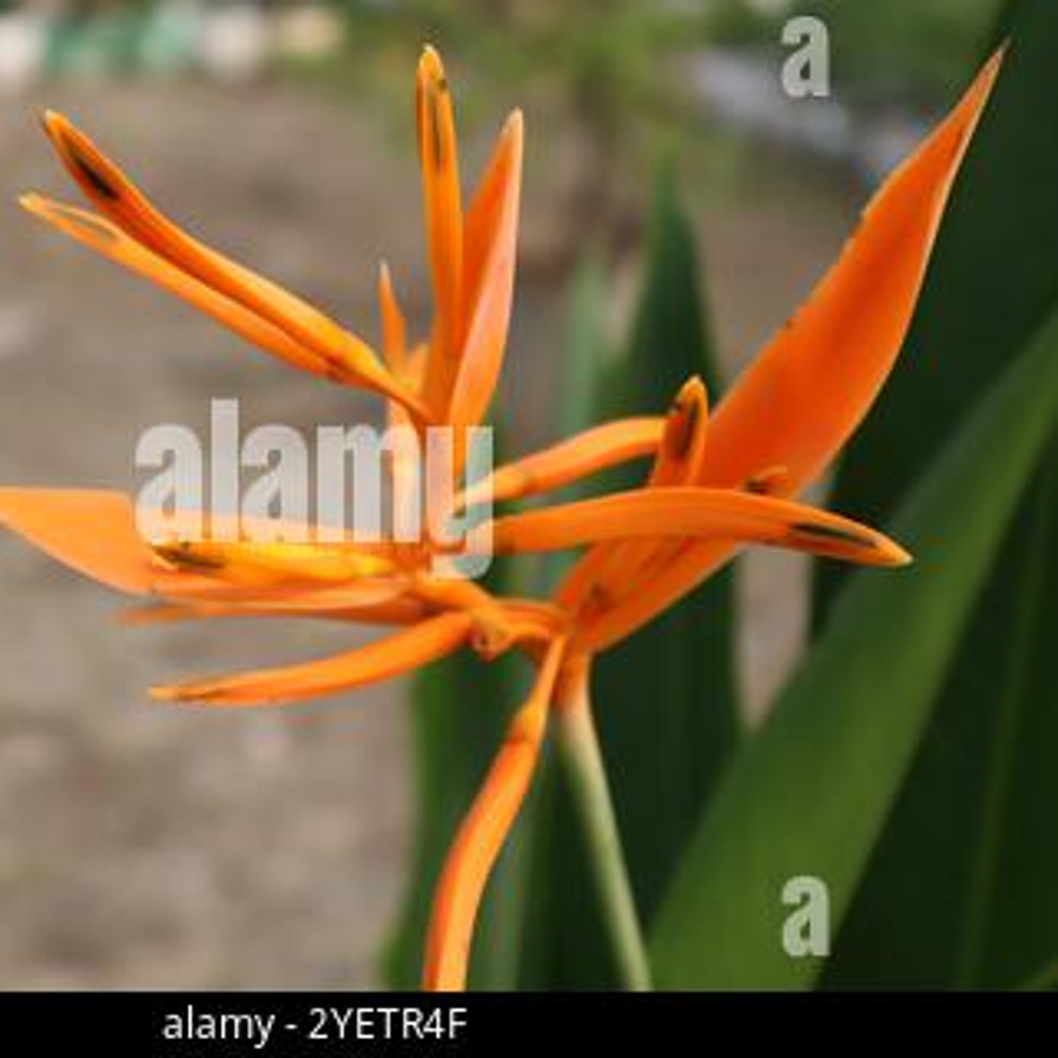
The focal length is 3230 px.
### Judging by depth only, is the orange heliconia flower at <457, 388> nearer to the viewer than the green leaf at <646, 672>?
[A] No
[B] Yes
B

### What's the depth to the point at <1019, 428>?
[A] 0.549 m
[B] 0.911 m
A

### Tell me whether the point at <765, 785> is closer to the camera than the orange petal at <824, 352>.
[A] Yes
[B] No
B

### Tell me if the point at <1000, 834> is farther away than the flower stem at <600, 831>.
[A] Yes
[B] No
A

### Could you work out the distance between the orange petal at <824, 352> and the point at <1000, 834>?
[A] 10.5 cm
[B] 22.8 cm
B

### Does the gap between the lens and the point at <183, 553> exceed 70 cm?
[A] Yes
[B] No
B

